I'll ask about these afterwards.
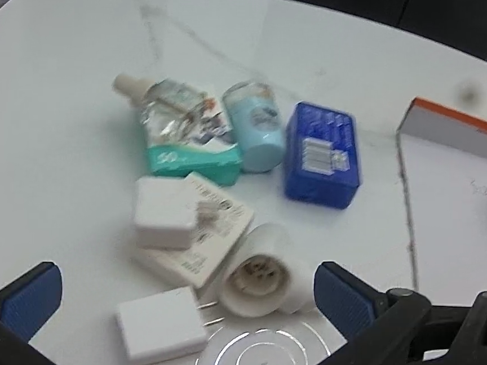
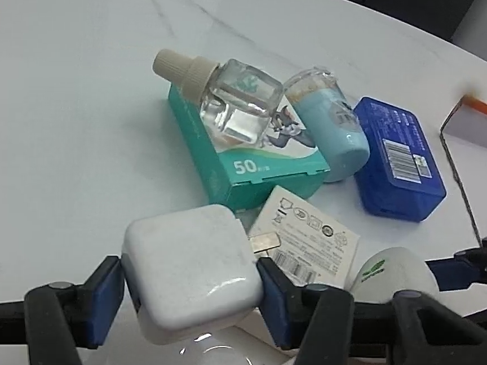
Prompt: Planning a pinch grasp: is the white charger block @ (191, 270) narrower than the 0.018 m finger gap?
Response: No.

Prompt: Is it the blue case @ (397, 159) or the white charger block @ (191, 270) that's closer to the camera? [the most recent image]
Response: white charger block

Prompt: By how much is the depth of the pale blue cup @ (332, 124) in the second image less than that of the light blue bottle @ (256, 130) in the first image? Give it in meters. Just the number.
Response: 0.076

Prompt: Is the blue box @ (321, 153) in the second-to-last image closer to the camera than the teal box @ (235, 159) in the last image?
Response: No.

